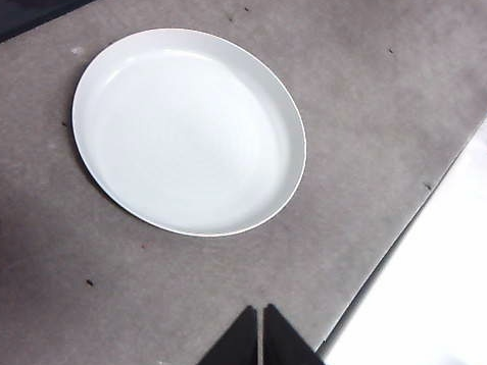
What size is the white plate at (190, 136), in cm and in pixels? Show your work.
Physical span ≈ 18.8 cm
Opposite edges: (82, 78), (297, 186)
Apparent span = √((297 − 82)² + (186 − 78)²) = 241 px
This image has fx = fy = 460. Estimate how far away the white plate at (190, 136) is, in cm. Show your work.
Depth = focal length × physical span / apparent span = 460 × 18.8 / 241 = 35.9 cm
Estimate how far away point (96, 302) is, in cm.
31.3
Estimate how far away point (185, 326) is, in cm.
32.8
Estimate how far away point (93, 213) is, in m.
0.333
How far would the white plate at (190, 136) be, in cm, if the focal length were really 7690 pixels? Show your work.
Depth = focal length × physical span / apparent span = 7690 × 18.8 / 241 = 599.9 cm
